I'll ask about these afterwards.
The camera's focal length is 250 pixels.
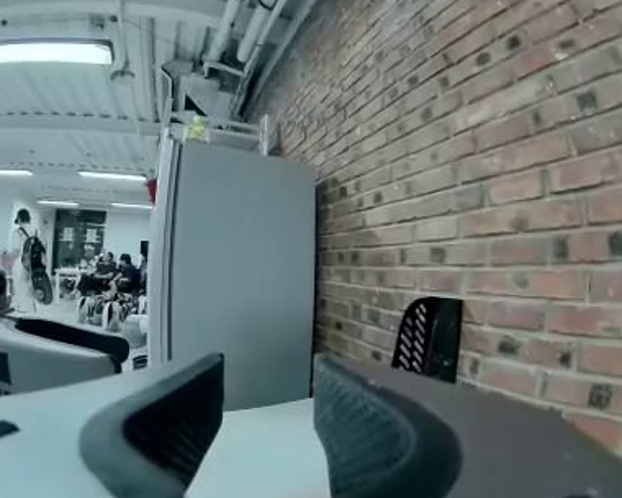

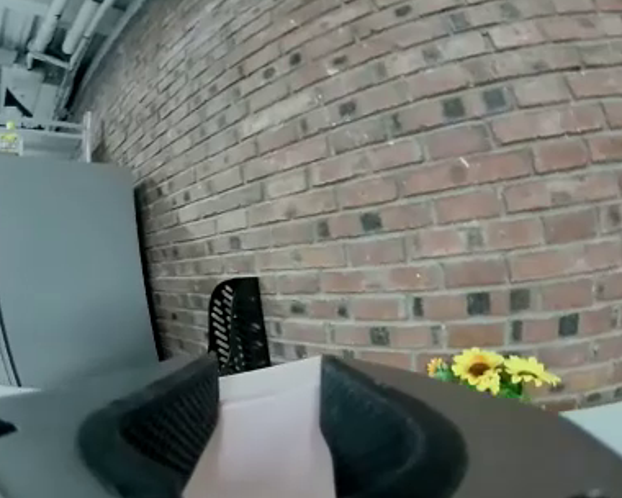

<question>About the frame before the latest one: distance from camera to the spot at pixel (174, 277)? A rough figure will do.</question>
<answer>Approximately 0.6 m.</answer>
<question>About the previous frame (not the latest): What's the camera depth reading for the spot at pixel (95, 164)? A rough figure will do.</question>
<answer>Approximately 3.1 m.</answer>
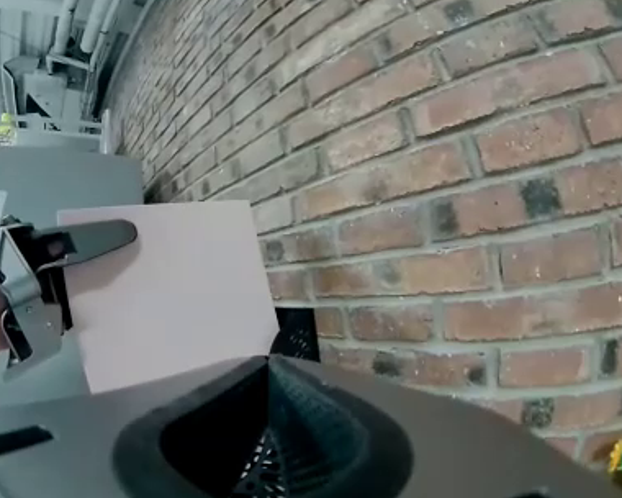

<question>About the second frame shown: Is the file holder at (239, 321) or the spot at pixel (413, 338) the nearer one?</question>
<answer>The spot at pixel (413, 338).</answer>
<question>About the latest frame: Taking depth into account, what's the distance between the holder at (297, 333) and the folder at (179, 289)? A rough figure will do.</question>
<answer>Approximately 0.2 m.</answer>
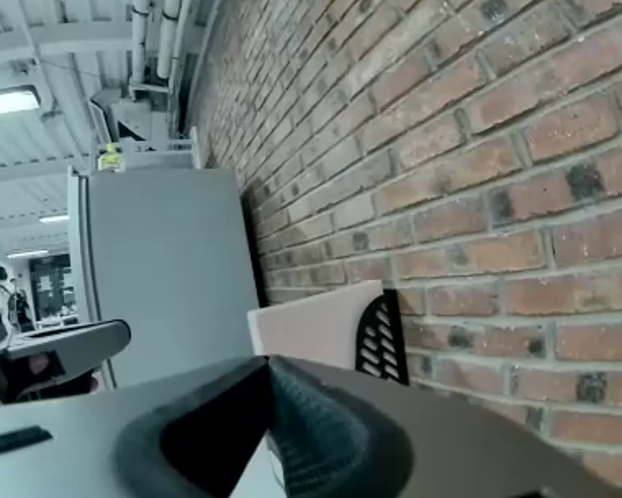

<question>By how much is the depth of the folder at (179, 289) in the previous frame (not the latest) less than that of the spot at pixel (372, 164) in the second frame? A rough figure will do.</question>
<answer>0.2 m.</answer>
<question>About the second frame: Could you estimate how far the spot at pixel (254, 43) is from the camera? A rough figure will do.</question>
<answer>Approximately 0.5 m.</answer>
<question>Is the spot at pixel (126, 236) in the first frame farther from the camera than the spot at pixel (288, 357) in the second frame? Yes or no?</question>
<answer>Yes.</answer>
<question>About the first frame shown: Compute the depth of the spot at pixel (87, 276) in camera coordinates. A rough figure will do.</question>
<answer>Approximately 3.0 m.</answer>
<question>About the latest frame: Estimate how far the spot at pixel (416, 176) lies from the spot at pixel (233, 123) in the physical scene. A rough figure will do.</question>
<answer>Approximately 0.9 m.</answer>
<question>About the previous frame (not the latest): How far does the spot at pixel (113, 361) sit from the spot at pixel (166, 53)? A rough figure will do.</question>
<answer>Approximately 1.0 m.</answer>
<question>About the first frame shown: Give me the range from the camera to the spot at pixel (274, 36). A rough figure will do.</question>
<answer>Approximately 1.4 m.</answer>
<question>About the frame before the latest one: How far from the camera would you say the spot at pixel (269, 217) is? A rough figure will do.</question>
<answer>Approximately 0.4 m.</answer>
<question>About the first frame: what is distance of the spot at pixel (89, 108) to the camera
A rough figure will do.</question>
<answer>Approximately 1.9 m.</answer>
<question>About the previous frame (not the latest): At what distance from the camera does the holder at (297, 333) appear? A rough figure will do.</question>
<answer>Approximately 0.3 m.</answer>
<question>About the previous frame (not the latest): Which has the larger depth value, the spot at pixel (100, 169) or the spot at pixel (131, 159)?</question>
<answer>The spot at pixel (131, 159).</answer>
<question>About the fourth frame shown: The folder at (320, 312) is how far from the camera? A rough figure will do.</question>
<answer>Approximately 0.4 m.</answer>
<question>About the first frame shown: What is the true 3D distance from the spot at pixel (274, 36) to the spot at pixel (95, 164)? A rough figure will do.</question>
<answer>Approximately 3.8 m.</answer>
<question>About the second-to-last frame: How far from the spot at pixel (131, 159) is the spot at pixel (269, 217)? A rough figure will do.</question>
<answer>Approximately 0.5 m.</answer>
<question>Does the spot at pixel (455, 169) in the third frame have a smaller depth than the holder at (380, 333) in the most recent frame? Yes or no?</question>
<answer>Yes.</answer>
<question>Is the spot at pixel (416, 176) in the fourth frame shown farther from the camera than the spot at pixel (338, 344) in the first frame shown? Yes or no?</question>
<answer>No.</answer>
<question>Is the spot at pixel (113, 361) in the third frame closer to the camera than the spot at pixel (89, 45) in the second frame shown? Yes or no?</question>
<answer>Yes.</answer>
